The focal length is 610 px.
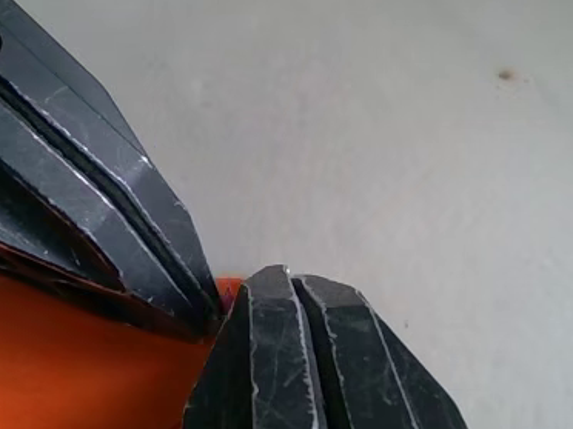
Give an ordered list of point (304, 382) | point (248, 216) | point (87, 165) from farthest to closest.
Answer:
point (248, 216) > point (87, 165) > point (304, 382)

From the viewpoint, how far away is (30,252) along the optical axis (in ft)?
0.27

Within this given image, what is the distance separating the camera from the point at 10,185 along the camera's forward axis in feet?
0.27

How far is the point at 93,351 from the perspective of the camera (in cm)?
9.8

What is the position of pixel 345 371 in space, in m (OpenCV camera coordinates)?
(0.007, 0.017, 0.068)

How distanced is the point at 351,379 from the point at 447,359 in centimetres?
3.8

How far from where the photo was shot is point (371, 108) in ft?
0.42

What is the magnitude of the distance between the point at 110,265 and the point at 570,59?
107mm

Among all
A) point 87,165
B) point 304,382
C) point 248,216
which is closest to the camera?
point 304,382

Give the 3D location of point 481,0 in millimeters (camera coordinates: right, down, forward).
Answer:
(45, -49, 142)

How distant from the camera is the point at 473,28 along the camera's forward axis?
0.14 meters

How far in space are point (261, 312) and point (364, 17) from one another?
87 mm

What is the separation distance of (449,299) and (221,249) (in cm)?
4.1

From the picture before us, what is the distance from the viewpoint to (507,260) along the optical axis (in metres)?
0.11

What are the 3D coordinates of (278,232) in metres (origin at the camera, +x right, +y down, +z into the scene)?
(-0.002, 0.003, 0.113)

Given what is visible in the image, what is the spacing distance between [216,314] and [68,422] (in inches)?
1.10

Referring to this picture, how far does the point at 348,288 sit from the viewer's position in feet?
0.29

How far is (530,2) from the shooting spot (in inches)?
5.54

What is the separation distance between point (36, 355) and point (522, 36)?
0.12 m

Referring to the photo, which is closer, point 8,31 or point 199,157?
point 8,31

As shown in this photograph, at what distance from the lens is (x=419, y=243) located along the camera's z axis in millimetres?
112

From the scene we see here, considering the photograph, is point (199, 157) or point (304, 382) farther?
point (199, 157)

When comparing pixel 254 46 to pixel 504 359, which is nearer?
pixel 504 359
